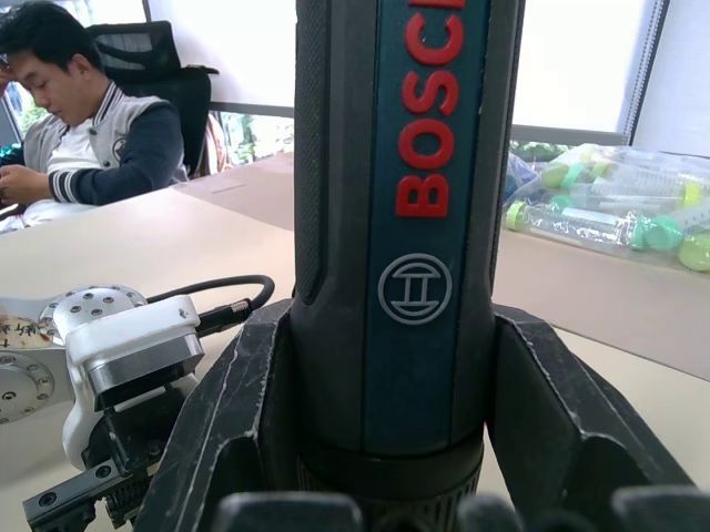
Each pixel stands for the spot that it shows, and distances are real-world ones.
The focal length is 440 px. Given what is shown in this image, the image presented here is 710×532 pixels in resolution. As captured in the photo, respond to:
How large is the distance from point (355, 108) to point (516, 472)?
64mm

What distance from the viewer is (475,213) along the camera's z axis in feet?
0.21

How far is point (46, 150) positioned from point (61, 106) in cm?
16.8

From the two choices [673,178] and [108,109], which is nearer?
[673,178]

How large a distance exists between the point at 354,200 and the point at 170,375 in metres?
0.15

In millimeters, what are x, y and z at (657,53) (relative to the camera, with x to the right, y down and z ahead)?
(451, -318, 641)

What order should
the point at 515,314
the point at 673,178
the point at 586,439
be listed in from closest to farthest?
the point at 586,439 → the point at 515,314 → the point at 673,178

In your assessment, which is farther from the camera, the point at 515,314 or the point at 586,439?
the point at 515,314

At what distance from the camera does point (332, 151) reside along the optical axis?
2.51 inches

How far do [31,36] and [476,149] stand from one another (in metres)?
1.32

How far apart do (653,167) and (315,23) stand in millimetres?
559

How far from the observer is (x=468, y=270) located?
0.218 ft

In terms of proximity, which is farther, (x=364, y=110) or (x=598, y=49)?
(x=598, y=49)

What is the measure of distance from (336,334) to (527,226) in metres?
0.44

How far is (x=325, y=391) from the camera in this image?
7.4cm

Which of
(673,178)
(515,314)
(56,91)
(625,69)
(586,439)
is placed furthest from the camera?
(56,91)

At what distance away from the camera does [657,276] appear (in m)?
0.38

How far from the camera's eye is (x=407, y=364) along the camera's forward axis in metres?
0.07

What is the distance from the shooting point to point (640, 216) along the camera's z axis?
417 millimetres

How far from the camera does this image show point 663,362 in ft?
0.92

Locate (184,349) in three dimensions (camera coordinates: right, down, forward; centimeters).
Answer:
(-7.0, 3.4, 17.7)

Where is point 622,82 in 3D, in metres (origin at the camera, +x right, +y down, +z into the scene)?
(0.423, -0.290, 0.679)

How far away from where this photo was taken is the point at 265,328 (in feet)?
0.25
